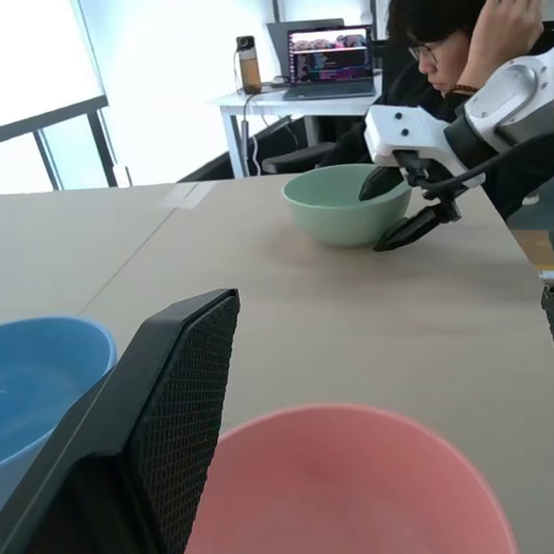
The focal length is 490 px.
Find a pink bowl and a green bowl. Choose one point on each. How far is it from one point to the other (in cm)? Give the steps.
Pink bowl: at (324, 479), depth ≈ 22.4 cm
Green bowl: at (311, 191), depth ≈ 54.3 cm
Difference in the image plane ≈ 18.3 cm
Depth difference = 54.3 − 22.4 = 31.9 cm
Total distance = √(difference in the image plane² + depth difference²) = √(18.3² + 31.9²) = 36.8 cm
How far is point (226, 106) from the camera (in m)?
1.54
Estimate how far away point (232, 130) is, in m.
1.61
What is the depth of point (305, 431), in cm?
21.8
